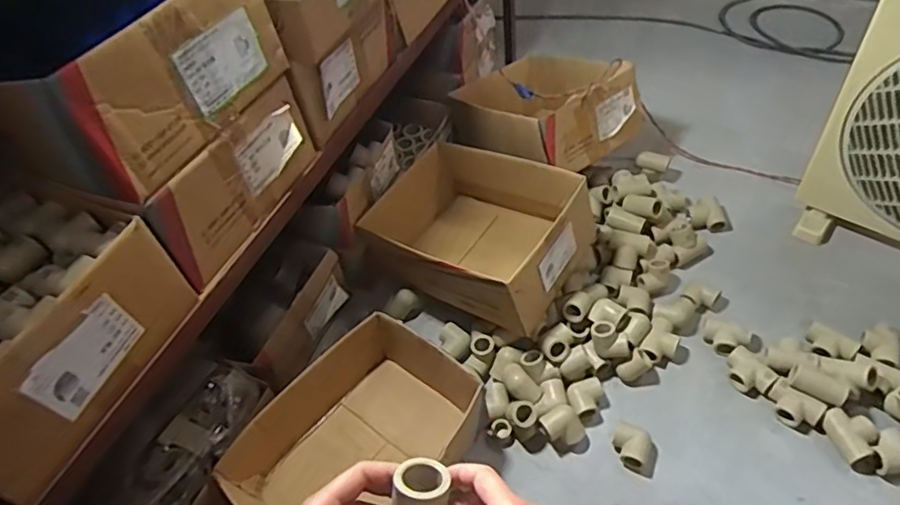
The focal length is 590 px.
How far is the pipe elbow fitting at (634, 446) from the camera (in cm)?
80.4
